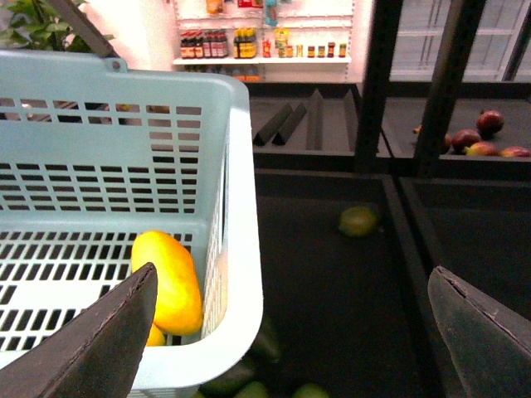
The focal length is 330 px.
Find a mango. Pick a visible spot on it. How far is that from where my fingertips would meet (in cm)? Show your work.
Where the fingertips would meet: pixel (291, 277), depth ≈ 10.0 cm
Mango: pixel (168, 283), depth ≈ 29.7 cm
Ahead = object depth − fingertip depth = 29.7 − 10.0 = 19.7 cm
Right of the fingertips ≈ -9.6 cm
Down from the fingertips ≈ 5.0 cm
Straight-line distance = √(ahead² + right² + down²) = √(19.7² + (-9.6)² + 5.0²) = 22.5 cm
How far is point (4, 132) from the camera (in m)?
0.33
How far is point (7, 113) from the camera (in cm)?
32.4
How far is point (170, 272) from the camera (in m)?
0.30
